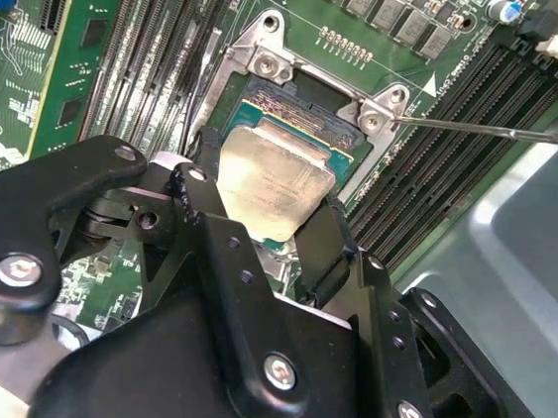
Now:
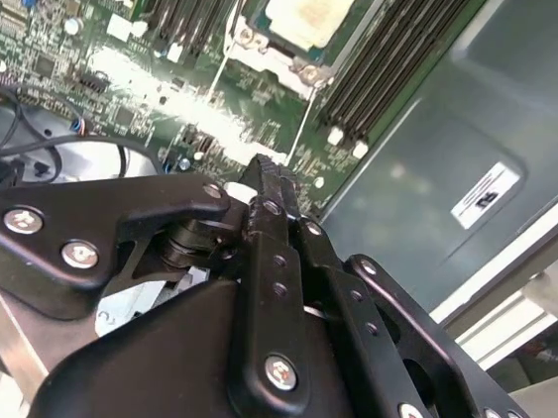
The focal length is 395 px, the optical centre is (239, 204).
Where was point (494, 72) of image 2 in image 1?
[530, 297]
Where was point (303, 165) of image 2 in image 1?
hidden
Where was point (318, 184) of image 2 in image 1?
hidden
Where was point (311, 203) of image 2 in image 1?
hidden
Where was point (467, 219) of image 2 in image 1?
out of view
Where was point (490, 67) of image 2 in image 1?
[523, 283]
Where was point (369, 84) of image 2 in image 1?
hidden
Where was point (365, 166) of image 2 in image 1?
hidden
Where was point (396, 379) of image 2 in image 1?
on the gripper
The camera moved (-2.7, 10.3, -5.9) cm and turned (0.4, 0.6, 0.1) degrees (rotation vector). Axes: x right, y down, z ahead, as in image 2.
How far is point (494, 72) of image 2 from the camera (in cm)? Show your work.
In image 1: (530, 297)
Lens distortion: small
With the camera's turn undone = (530, 297) rotated by (-0.4, -0.6, -0.1) degrees = (524, 299)
Shift in y = 299 - 72 = 227 px
Pixels from centre = 299 - 204 = 95 px
Depth = (focal length * move down - pixels from centre * move ahead) / shift = (395 * 10.3 - 95 * (-5.9)) / 227 = (4068.5 - (-560.5)) / 227 = 4629 / 227 = 20.4 cm
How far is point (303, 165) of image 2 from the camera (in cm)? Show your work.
In image 1: hidden, so can't triangulate
Depth by eye: about 28.9 cm
